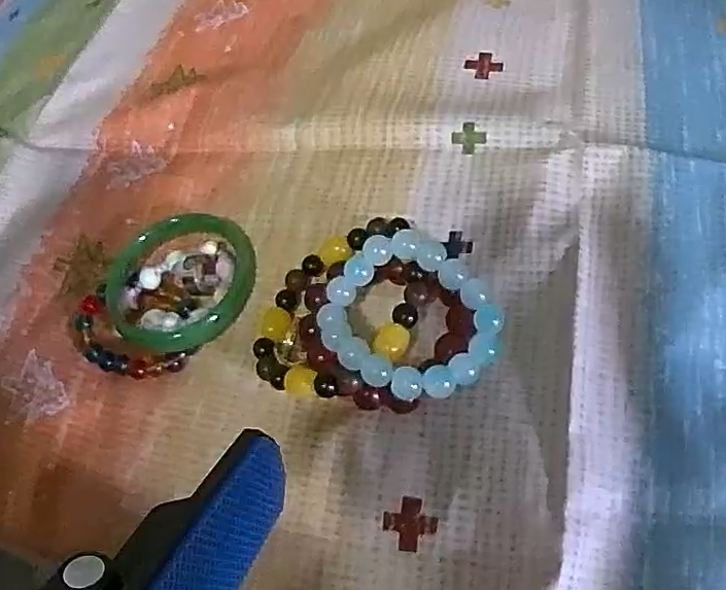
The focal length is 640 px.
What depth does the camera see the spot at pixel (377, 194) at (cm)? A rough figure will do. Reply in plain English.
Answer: From the lens, the spot at pixel (377, 194) is about 29 cm away.
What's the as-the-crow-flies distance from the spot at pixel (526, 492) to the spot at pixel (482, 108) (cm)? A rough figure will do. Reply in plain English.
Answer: The spot at pixel (482, 108) lies at a distance from the spot at pixel (526, 492) of about 18 cm.
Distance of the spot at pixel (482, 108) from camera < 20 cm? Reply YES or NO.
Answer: NO.
